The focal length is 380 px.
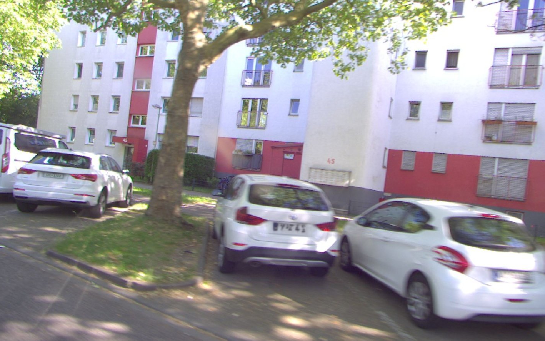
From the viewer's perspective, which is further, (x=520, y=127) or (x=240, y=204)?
(x=520, y=127)

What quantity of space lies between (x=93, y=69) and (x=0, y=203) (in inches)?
1058

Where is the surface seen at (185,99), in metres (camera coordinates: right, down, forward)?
(-1.78, -1.42, 8.23)

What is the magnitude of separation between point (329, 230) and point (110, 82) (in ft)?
107

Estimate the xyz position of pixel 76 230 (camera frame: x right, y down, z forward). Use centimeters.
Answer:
(-377, 113, 771)

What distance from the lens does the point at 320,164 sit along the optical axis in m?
19.0

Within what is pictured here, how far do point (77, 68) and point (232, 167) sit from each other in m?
19.4

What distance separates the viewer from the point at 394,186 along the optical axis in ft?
69.6

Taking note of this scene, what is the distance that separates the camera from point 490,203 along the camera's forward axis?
18650 millimetres

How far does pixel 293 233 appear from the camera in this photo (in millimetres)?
5390

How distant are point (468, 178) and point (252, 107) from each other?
17.3 metres

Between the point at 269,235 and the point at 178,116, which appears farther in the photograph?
the point at 178,116

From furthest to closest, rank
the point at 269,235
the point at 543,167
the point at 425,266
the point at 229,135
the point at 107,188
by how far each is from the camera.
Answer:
the point at 229,135, the point at 543,167, the point at 107,188, the point at 269,235, the point at 425,266

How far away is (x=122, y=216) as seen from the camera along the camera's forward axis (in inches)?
399

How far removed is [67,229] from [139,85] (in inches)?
1053

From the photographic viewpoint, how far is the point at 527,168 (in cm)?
1801

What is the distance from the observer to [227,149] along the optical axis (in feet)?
89.6

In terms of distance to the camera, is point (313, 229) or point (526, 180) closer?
point (313, 229)

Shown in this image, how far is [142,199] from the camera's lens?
15.2 metres

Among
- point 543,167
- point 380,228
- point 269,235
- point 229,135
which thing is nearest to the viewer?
point 269,235

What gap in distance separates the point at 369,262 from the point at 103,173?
24.4 ft

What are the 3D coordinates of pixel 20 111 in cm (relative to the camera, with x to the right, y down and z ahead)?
(-3072, -683, 5032)

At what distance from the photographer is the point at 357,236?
6365 mm
